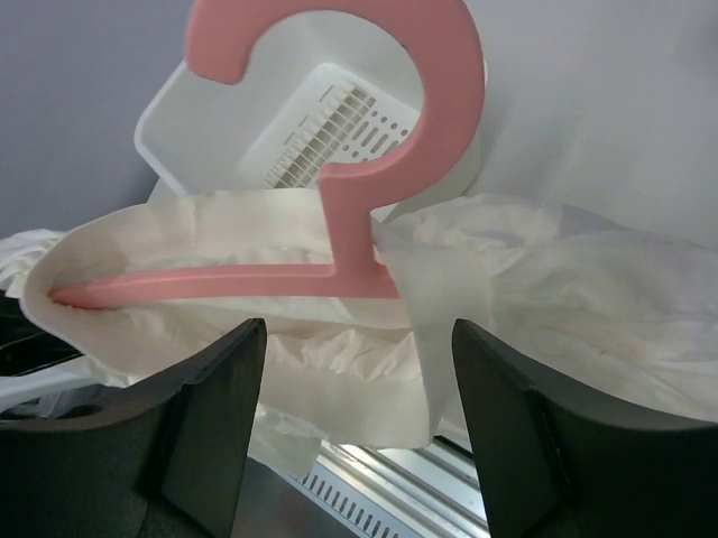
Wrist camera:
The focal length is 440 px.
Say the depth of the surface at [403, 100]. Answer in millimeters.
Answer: Depth: 553 millimeters.
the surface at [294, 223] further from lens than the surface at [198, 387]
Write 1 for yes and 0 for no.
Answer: 1
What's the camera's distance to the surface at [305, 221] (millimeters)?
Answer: About 211 millimeters.
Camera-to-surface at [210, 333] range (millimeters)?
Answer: Roughly 230 millimeters.
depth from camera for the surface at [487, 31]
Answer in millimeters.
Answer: The camera is 565 millimeters from the surface at [487, 31].
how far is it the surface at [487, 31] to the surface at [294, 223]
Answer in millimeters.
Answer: They're about 496 millimeters apart.
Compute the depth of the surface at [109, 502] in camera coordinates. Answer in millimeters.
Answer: It's 61 millimeters away.
